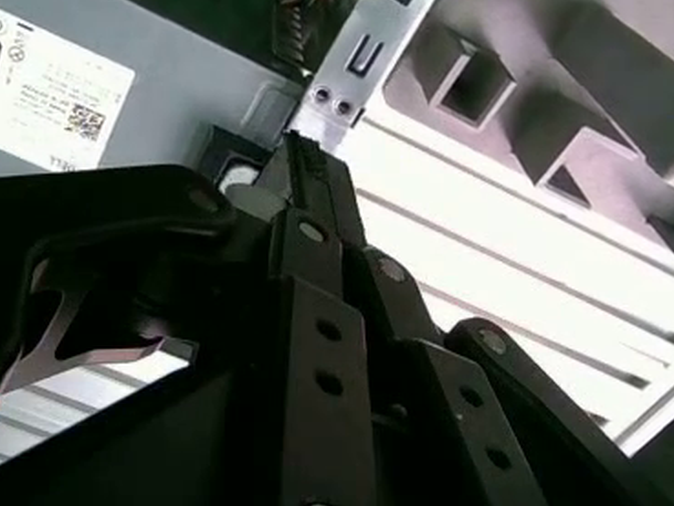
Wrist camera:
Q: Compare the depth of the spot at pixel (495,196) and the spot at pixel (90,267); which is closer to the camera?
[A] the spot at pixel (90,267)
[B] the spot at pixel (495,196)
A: [A]
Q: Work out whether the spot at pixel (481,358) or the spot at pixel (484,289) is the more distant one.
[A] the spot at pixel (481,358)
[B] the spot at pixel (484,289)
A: [B]
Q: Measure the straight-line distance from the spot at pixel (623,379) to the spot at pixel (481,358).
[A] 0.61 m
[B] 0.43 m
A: [B]
